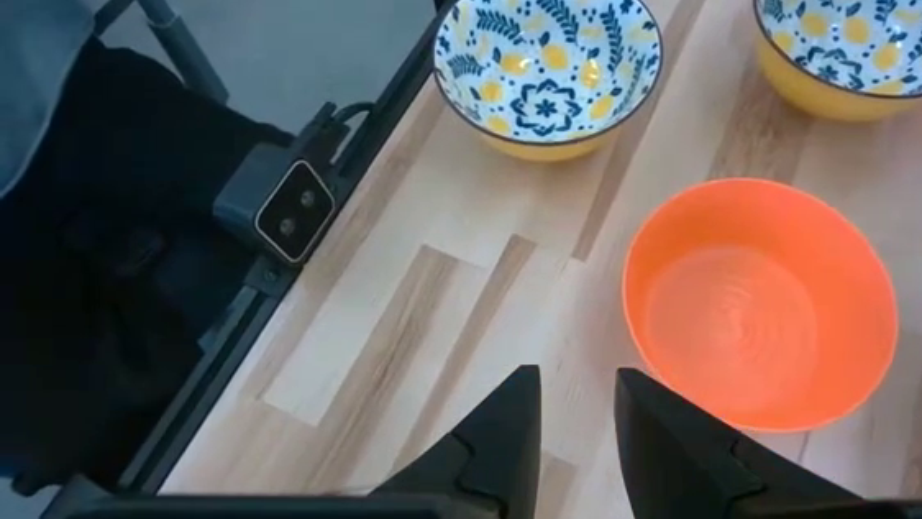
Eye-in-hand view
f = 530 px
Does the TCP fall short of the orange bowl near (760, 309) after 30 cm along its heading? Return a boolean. False
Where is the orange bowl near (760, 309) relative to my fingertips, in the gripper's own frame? Right: 11.0 cm, then down: 4.7 cm, then forward: 15.7 cm
